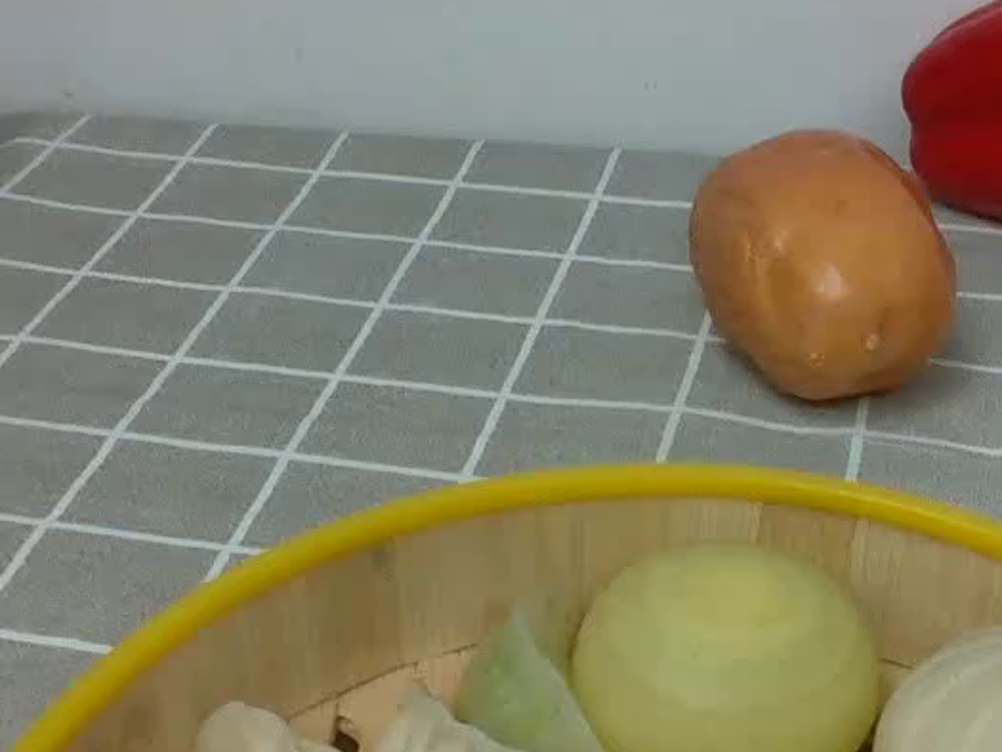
Dragging the potato at pixel (817, 252) to the right in the image: away from the centre or toward the centre? Answer: away from the centre
If the camera had to dodge the potato at pixel (817, 252), which way should it dodge, right or left? Answer: left
